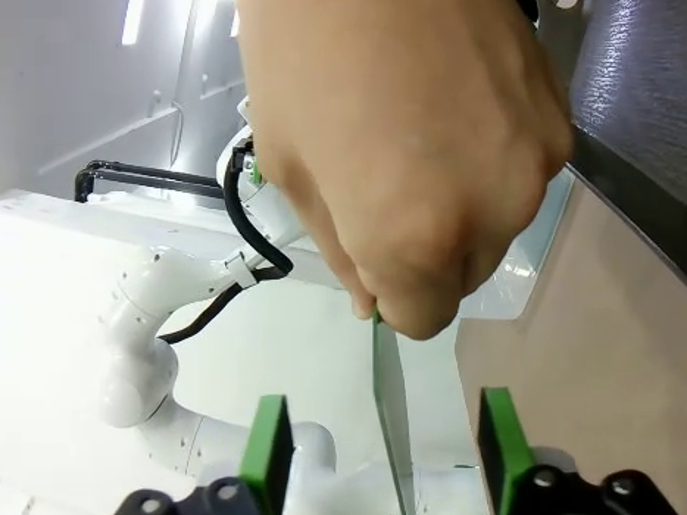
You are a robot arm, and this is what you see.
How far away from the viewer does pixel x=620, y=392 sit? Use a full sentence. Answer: The estimated depth of pixel x=620, y=392 from the camera is 1.2 ft.
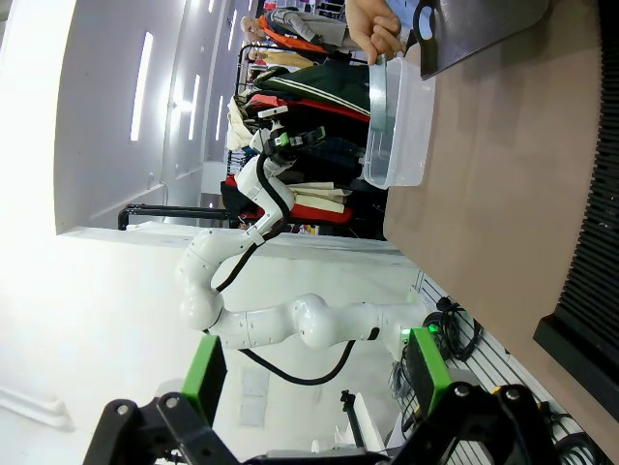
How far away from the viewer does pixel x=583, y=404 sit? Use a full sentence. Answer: The estimated depth of pixel x=583, y=404 from the camera is 1.0 ft.
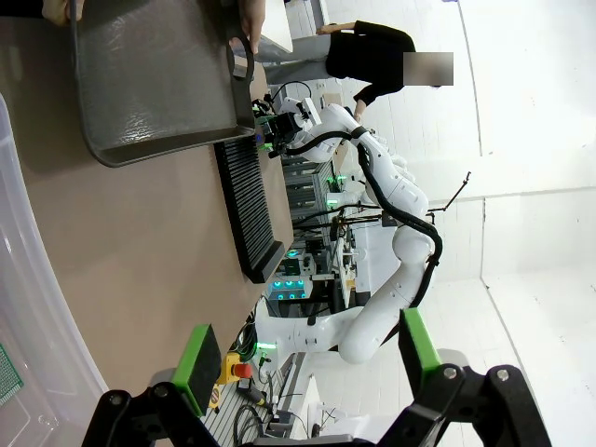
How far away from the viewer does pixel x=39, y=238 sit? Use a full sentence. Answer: The estimated depth of pixel x=39, y=238 from the camera is 0.6 ft.
